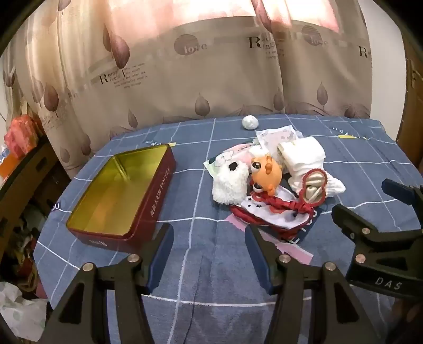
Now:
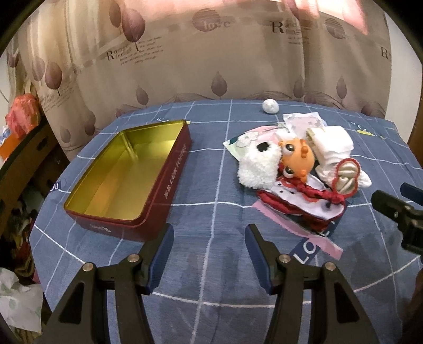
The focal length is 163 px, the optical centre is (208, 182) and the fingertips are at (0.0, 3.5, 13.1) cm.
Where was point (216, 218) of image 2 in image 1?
[193, 232]
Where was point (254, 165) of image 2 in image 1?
[223, 184]
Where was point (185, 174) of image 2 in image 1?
[170, 194]
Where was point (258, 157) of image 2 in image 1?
[227, 177]
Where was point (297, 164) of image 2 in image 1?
[264, 179]
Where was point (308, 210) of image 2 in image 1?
[271, 221]
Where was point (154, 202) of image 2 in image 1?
[141, 219]
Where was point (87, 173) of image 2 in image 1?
[85, 194]
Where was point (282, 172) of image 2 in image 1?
[252, 187]
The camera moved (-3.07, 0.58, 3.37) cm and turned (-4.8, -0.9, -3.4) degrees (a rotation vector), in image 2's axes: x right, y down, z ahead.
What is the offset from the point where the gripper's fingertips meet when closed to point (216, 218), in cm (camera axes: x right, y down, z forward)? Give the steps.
In image 1: (193, 232)
Lens distortion: small
Without the rotation = (193, 232) rotated by (4.8, 0.9, 3.4) degrees = (193, 216)
Shift in x = 193 - 216 = -23 px
Pixels from centre = 193 - 208 = -15 px
Depth = (focal length * move right - pixels from centre * move ahead) / shift = (163 * (-3.07) - (-15) * 3.37) / (-23) = (-500.41 - (-50.55)) / (-23) = -449.86 / (-23) = 19.6 cm
Right of the camera: about 1.0 cm
Down from the camera: about 4.5 cm
From the fingertips = (right, down, depth) - fingertips = (1.0, 4.5, 19.6) - (0.0, 3.5, 13.1) = (1.0, 1.0, 6.5) cm
Is that point where the fingertips would close? no
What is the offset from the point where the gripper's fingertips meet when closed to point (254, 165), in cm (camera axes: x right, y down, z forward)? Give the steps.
In image 1: (223, 184)
Lens distortion: too large to triangulate
Estimated depth: about 19.3 cm
Right of the camera: about 5.7 cm
Down from the camera: about -2.0 cm
From the fingertips = (right, down, depth) - fingertips = (5.7, -2.0, 19.3) - (0.0, 3.5, 13.1) = (5.7, -5.5, 6.2) cm
Is that point where the fingertips would close? no
